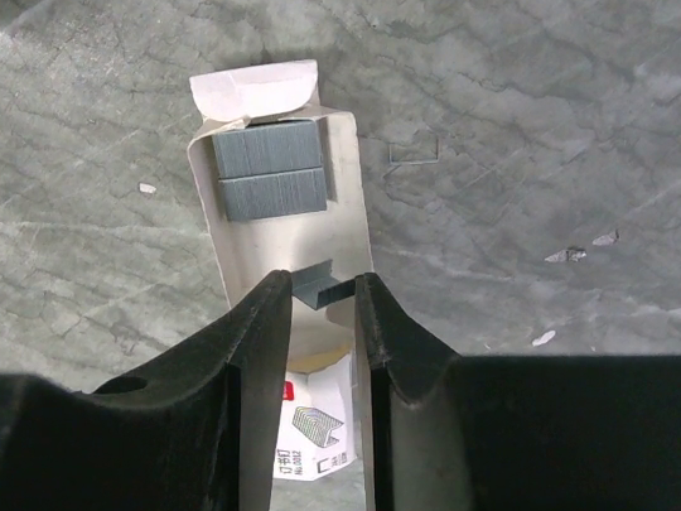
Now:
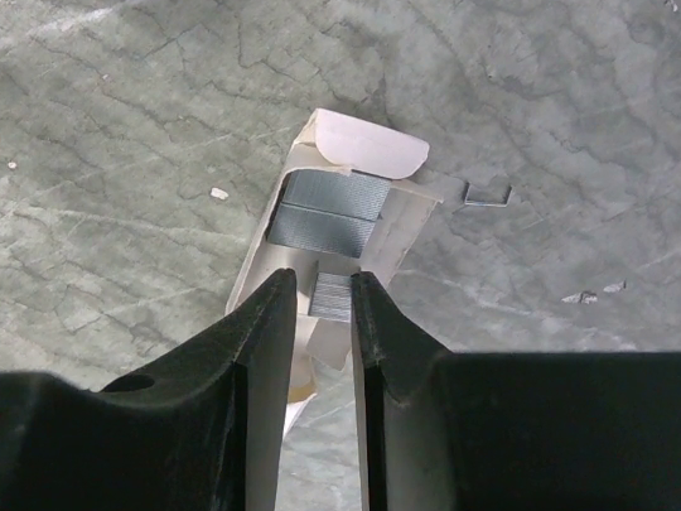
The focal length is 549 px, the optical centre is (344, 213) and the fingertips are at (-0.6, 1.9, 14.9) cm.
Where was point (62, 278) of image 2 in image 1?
[38, 285]
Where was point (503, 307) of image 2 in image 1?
[478, 274]
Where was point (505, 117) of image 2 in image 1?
[405, 66]
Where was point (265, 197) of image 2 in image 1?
[190, 185]
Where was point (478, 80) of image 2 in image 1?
[363, 31]
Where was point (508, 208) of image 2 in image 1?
[444, 164]
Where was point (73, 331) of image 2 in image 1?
[62, 335]
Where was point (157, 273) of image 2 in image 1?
[116, 272]
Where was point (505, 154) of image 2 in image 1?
[419, 106]
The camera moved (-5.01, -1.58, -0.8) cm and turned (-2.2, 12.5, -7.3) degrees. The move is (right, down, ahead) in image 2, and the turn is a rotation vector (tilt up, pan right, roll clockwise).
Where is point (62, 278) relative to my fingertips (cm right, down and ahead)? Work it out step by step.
Same point in image 1: (38, 285)
Lens distortion: small
With the camera's turn undone = (38, 285) rotated by (2.2, -12.5, 7.3) degrees = (-149, 220)
Parallax in x = -149 - 62 = -211 px
Pixels from centre = -149 - 344 = -493 px
Depth = (focal length * move right - pixels from centre * move ahead) / parallax = (549 * (-5.01) - (-493) * (-0.8)) / (-211) = (-2750.49 - 394.4) / (-211) = -3144.89 / (-211) = 14.9 cm
Right of the camera = (x - centre x) * depth / focal length = (62 - 344) * 14.9 / 549 = -7.7 cm
Down from the camera = (y - centre y) * depth / focal length = (278 - 213) * 14.9 / 549 = 1.8 cm
Offset = (right, down, depth) - fingertips = (-7.7, 1.8, 14.9) - (-0.6, 1.9, 14.9) = (-7.1, -0.1, 0.0) cm
Between the fingers? no
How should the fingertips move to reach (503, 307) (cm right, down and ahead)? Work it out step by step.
Same point in image 1: (478, 274)
Lens distortion: small
With the camera's turn undone = (478, 274) rotated by (2.2, -12.5, 7.3) degrees = (349, 260)
Parallax in x = 349 - 503 = -154 px
Pixels from centre = 349 - 344 = 5 px
Depth = (focal length * move right - pixels from centre * move ahead) / parallax = (549 * (-5.01) - 5 * (-0.8)) / (-154) = (-2750.49 - (-4)) / (-154) = -2746.49 / (-154) = 17.8 cm
Right of the camera = (x - centre x) * depth / focal length = (503 - 344) * 17.8 / 549 = 5.2 cm
Down from the camera = (y - centre y) * depth / focal length = (307 - 213) * 17.8 / 549 = 3.0 cm
Offset = (right, down, depth) - fingertips = (5.2, 3.0, 17.8) - (-0.6, 1.9, 14.9) = (5.8, 1.1, 2.9) cm
Between the fingers? no
